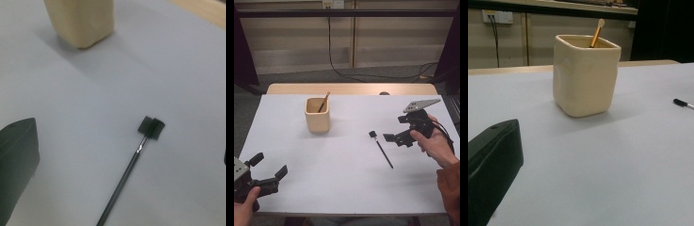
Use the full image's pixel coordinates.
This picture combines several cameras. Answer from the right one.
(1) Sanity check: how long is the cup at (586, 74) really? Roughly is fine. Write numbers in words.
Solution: thirteen centimetres
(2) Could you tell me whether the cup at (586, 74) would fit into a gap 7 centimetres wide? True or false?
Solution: false
